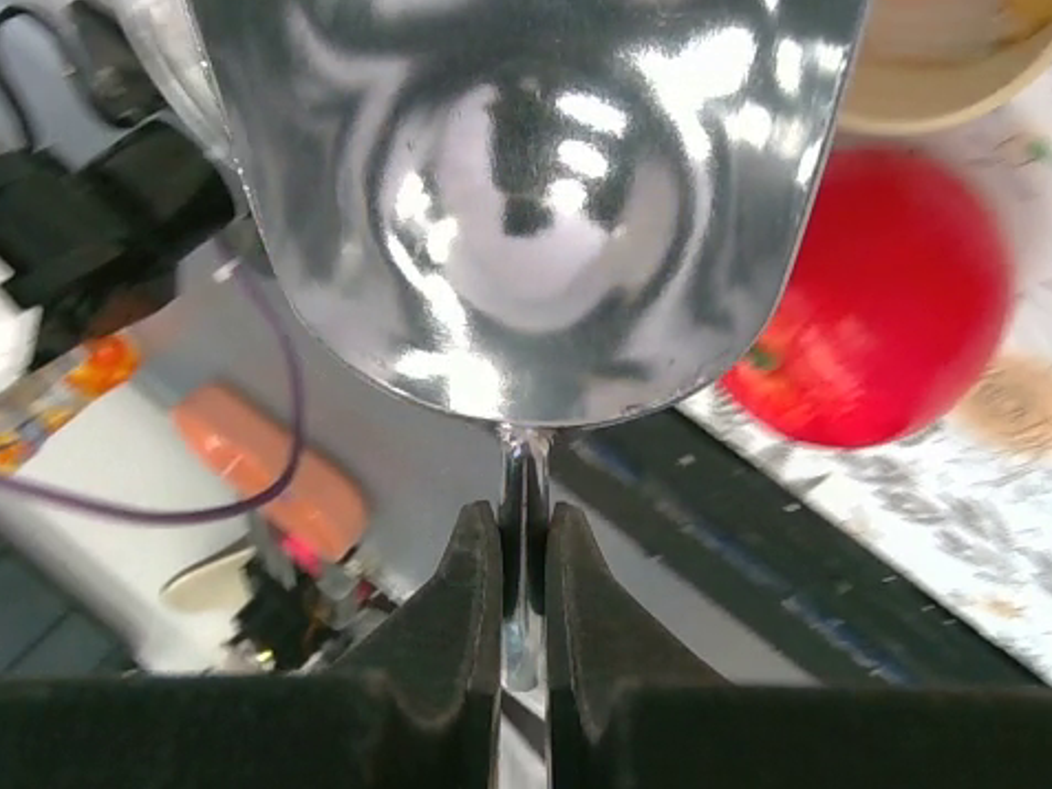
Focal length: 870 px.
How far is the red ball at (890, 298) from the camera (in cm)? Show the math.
Actual span ≈ 7.5 cm
Endpoints: (820, 444), (952, 172)
Span in the image = √((952 - 820)² + (444 - 172)²) = 302 px
Distance = focal length · actual span / span in the image = 870 · 7.5 / 302 = 21.6 cm
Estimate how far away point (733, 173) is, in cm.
10.4
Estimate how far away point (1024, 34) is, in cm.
17.8
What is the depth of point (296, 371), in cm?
60.8
